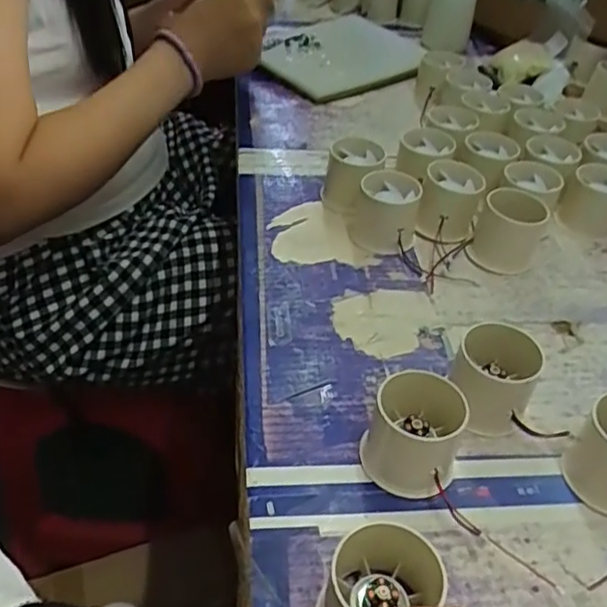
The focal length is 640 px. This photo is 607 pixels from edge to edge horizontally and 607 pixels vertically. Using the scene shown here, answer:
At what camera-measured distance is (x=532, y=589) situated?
329 millimetres

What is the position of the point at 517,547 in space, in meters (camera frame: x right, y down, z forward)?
(0.116, 0.132, 0.345)

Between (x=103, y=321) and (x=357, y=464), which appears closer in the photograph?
(x=357, y=464)

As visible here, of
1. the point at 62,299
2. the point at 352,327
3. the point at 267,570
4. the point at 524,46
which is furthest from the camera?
the point at 524,46

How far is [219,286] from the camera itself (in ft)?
2.167

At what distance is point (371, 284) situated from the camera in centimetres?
50.6

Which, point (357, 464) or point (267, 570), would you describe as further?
point (357, 464)

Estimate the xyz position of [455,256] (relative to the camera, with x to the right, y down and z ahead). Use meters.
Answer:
(0.128, -0.039, 0.532)

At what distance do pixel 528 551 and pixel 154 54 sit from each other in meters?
0.488

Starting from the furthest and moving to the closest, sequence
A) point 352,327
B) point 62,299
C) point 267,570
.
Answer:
point 62,299
point 352,327
point 267,570

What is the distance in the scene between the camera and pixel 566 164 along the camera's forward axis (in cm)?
58.1

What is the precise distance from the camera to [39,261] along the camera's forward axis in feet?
2.063

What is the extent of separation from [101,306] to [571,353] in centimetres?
42.0

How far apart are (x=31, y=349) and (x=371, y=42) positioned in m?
0.553

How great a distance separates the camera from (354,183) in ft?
1.841

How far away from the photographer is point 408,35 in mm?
913

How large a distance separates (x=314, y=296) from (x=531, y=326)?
0.164 m

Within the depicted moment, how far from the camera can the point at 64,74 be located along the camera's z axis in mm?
584

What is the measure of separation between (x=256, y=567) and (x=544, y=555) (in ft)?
0.508

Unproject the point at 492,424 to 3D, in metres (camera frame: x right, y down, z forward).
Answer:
(0.118, 0.076, 0.396)

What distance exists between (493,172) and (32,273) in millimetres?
451

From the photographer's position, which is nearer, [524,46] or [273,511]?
[273,511]

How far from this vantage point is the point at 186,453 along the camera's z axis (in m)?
0.861
